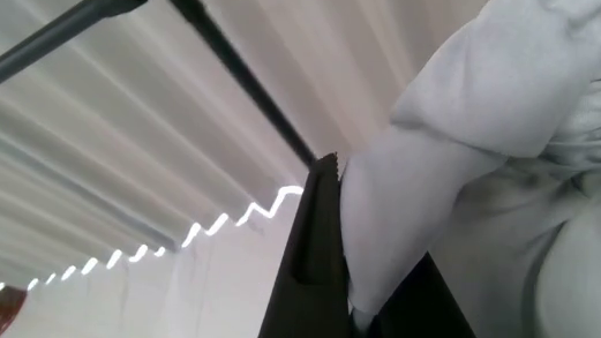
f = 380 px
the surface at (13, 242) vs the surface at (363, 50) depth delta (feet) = 2.3
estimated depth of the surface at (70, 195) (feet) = 5.0
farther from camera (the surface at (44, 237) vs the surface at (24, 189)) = surface at (44, 237)
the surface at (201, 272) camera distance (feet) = 5.3
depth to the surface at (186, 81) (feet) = 3.9
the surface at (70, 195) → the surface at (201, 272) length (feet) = 2.0
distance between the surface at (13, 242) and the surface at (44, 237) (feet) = 0.6
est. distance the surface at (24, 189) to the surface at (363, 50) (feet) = 4.6
